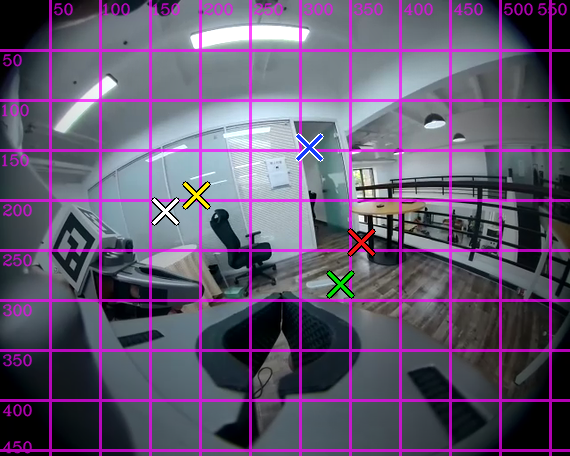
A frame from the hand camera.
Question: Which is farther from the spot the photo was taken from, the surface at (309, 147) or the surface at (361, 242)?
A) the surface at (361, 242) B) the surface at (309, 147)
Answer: B

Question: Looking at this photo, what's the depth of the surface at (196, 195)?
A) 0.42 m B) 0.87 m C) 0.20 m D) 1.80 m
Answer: D

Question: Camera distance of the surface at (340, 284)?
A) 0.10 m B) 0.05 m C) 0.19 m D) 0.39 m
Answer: D

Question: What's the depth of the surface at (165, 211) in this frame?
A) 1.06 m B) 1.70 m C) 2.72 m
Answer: B

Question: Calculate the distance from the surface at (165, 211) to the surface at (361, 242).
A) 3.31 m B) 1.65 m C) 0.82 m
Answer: A

